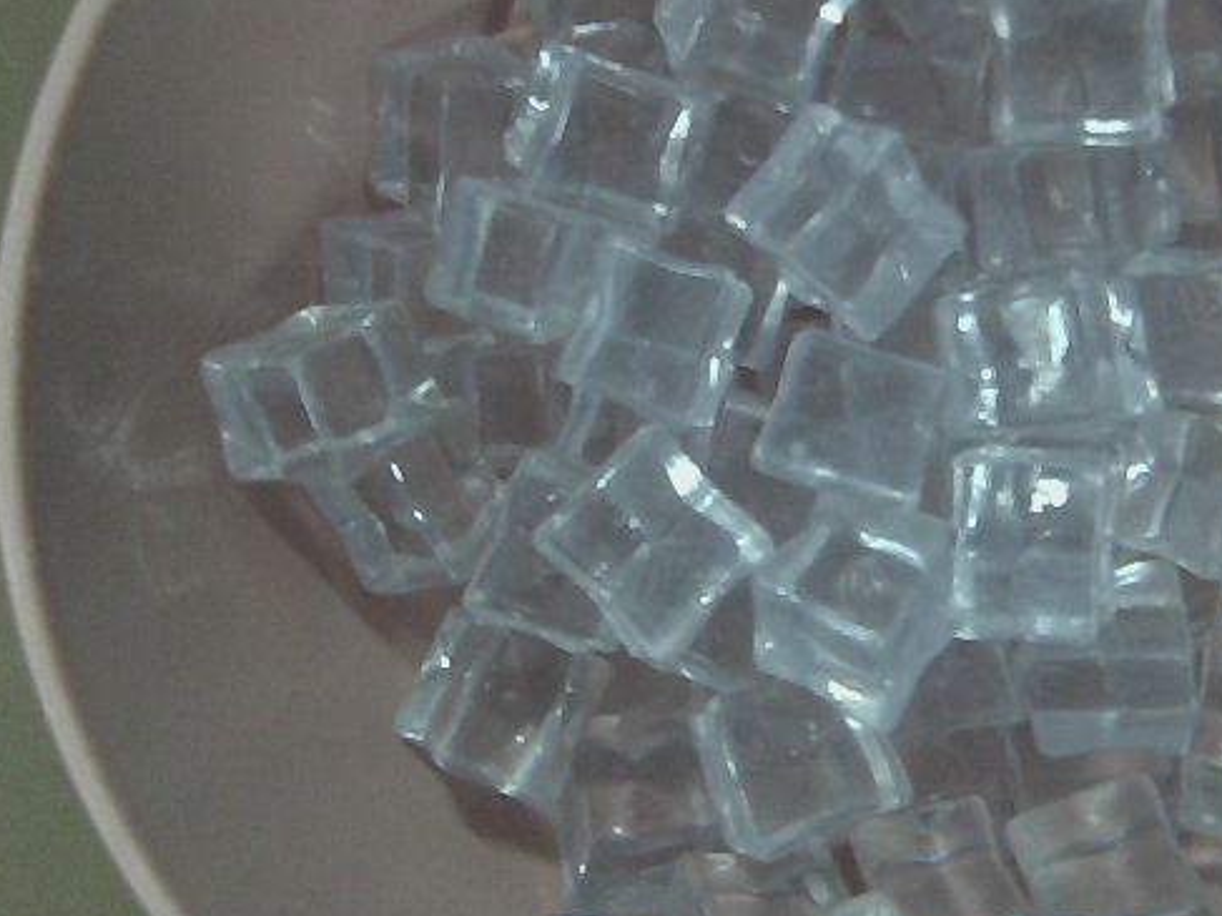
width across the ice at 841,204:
2.8 cm
